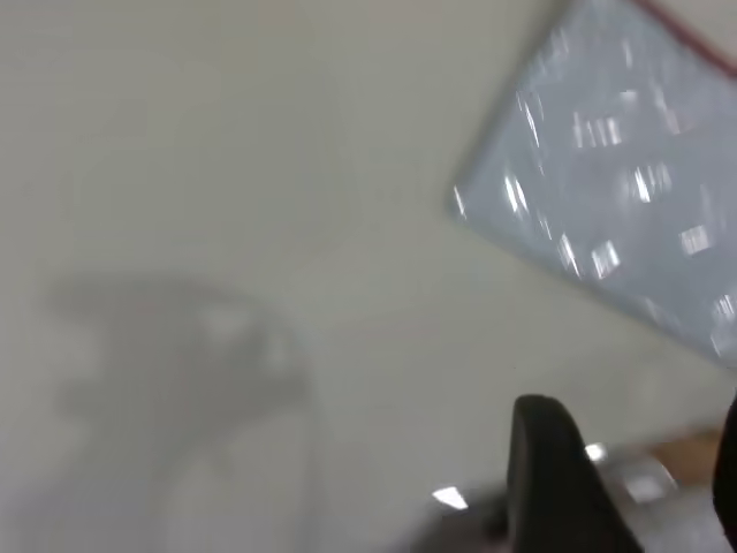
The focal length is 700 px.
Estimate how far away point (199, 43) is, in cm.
47.1
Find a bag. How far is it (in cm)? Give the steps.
Pixel: (623, 172)
Edges: (587, 287), (711, 60)
Size in the image = sqrt((711 - 587)^2 + (287 - 60)^2) = 259 px
Physical size ≈ 21.0 cm
Distance = focal length * physical size / size in the image = 700 * 21.0 / 259 = 56.8 cm
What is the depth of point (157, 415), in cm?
45.7
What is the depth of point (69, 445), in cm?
44.4
